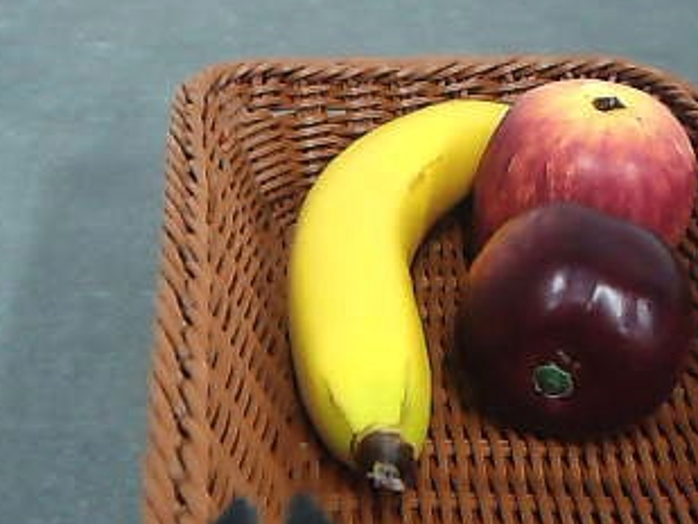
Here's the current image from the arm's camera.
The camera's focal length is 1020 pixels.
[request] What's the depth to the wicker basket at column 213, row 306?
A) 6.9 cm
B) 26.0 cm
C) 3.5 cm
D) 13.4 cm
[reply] B) 26.0 cm
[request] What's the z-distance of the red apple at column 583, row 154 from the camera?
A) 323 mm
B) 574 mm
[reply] A) 323 mm
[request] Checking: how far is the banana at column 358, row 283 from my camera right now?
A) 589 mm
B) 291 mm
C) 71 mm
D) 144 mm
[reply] B) 291 mm
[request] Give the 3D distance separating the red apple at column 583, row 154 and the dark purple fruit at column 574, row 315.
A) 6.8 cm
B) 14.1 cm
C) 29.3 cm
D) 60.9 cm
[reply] A) 6.8 cm
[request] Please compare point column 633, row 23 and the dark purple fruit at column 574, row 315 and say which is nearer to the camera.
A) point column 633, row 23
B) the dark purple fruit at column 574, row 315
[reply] B) the dark purple fruit at column 574, row 315
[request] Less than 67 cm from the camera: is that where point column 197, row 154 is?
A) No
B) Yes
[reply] B) Yes
